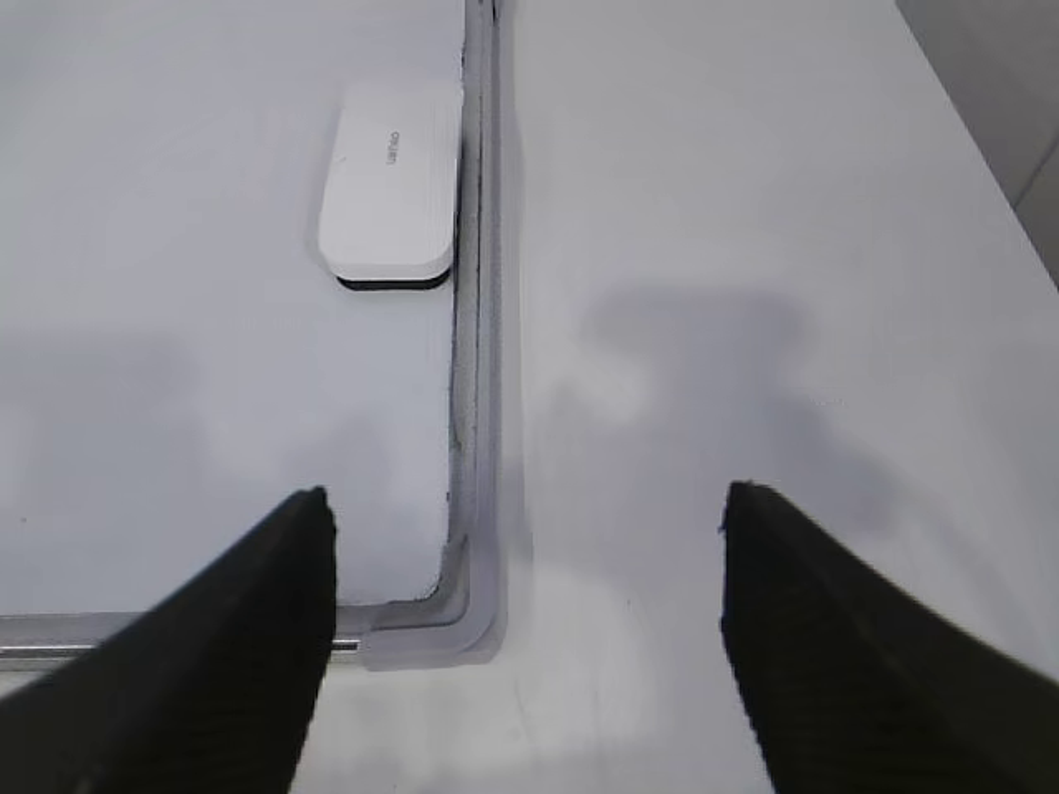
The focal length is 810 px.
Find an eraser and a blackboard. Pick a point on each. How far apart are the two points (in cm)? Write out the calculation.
Eraser: pixel (392, 181), depth ≈ 37.9 cm
Blackboard: pixel (167, 248), depth ≈ 39.1 cm
Gap in the image plane ≈ 11.3 cm
Depth gap = 39.1 − 37.9 = 1.2 cm
Straight-line distance = √(gap in the image plane² + depth gap²) = √(11.3² + 1.2²) = 11.4 cm
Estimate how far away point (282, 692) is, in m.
0.097
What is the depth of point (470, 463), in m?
0.319
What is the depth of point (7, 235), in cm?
39.6
